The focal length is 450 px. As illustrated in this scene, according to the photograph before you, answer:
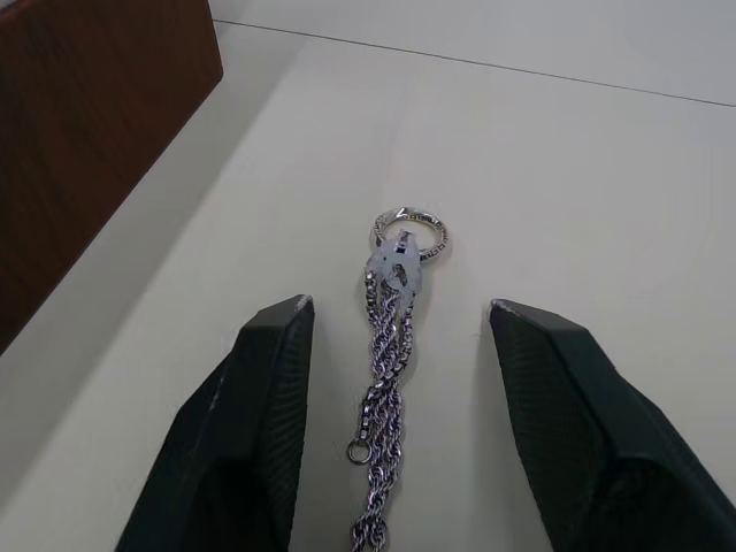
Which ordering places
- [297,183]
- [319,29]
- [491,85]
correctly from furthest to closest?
1. [319,29]
2. [491,85]
3. [297,183]

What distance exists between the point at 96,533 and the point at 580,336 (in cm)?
9.2

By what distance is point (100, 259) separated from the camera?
0.115m

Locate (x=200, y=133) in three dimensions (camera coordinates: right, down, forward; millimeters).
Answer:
(-56, -47, 148)

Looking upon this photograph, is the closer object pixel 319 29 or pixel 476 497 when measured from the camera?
pixel 476 497

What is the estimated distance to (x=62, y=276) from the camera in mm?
110

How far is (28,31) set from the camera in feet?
0.291

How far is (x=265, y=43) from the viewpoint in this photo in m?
0.188

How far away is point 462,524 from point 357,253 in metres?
0.066

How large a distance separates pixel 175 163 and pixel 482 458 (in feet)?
0.393

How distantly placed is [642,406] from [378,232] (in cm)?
7.3

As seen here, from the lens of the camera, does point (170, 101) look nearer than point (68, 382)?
No

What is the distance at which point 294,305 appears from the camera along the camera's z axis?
3.98 inches

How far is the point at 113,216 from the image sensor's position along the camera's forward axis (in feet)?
0.407

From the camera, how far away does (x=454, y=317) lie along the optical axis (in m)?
0.107

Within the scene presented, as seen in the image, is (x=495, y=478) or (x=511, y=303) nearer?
(x=495, y=478)

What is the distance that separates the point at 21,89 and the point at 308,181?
0.070 meters

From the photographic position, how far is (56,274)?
0.108m

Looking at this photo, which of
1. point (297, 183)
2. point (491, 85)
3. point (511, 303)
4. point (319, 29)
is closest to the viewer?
point (511, 303)

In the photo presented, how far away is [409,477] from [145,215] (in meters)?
0.098

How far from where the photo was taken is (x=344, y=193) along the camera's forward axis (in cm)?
13.2

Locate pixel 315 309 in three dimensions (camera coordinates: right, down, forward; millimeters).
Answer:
(-13, 8, 107)

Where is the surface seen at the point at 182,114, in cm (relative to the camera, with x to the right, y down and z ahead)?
(-6.2, -5.4, 14.8)
